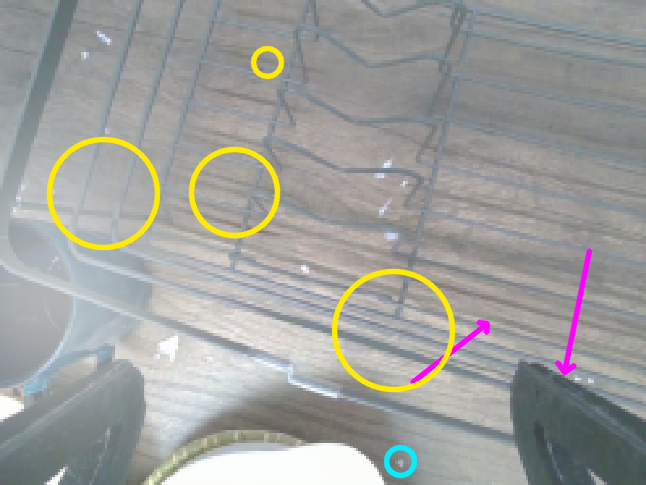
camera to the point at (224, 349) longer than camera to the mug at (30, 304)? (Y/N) Y
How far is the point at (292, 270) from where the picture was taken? 274 mm
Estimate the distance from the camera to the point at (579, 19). 265 mm
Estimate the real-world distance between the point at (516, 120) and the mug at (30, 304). 331 mm
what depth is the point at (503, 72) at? 268 mm
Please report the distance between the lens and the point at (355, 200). 272 mm
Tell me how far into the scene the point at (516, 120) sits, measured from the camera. 266 mm
